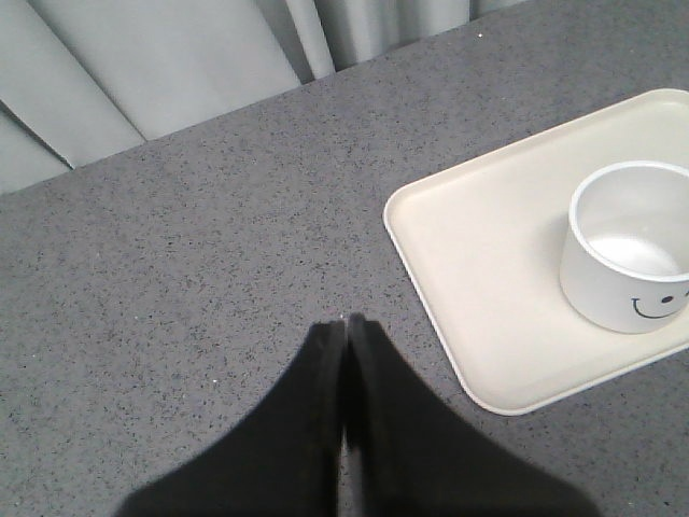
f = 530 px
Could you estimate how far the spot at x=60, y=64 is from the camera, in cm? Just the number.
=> 50.7
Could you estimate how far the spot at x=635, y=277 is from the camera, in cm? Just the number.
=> 31.3
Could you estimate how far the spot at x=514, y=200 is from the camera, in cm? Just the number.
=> 46.5
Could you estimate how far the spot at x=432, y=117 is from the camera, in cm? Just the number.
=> 54.4
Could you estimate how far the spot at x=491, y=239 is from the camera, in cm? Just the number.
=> 44.8
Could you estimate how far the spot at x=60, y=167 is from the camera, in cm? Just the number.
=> 60.4
